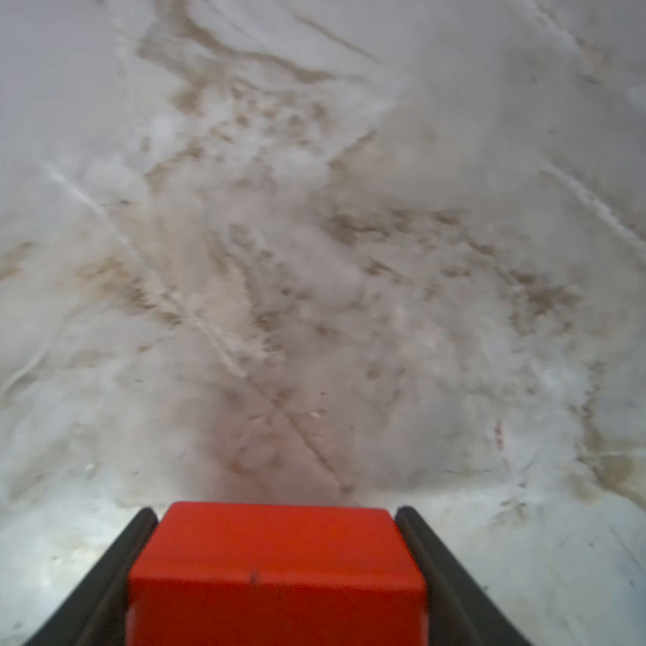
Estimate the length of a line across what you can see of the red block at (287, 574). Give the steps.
True span ≈ 5.8 cm
Edges: (130, 574), (420, 574)
Apparent span = 420 − 130 = 290 px
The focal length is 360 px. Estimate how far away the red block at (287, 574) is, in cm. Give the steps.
Depth = focal length × true span / apparent span = 360 × 5.8 / 290 = 7.2 cm
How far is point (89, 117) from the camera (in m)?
0.113
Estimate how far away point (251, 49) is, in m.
0.114
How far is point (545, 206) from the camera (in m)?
0.119
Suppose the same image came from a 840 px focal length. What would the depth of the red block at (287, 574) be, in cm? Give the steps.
Depth = focal length × true span / apparent span = 840 × 5.8 / 290 = 16.8 cm
